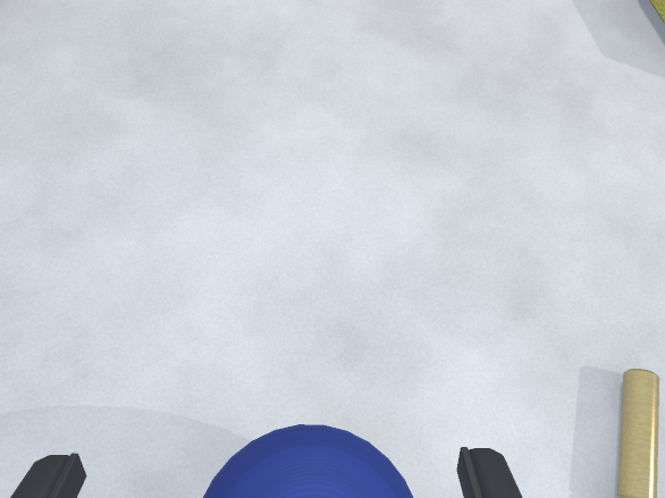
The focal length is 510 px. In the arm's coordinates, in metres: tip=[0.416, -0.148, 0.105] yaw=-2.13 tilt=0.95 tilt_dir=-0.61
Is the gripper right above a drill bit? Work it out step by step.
Drill bit: at (638, 448)
Where the gripper would land if lowered vertically: (275, 466)
Gap right in the image: about 0.111 m
Gap up in the image: about 0.005 m
Image right, in the arm's axes = (cos(yaw), sin(yaw)) = (cos(-2.13), sin(-2.13)) = (-0.531, -0.848)
Image up, in the arm's axes = (-sin(yaw), cos(yaw)) = (0.848, -0.531)
Move = gap right * image right + gap up * image up = 0.111 * (-0.531, -0.848) + 0.005 * (0.848, -0.531) = (-0.055, -0.097) m
Target = tip + move = (0.416, -0.148) + (-0.055, -0.097) = (0.361, -0.245) m
Length of the move = sqrt((-0.055)^2 + (-0.097)^2) = 0.112 m
Lined up (within 0.02 m)? 0.112 >= 0.02, so no
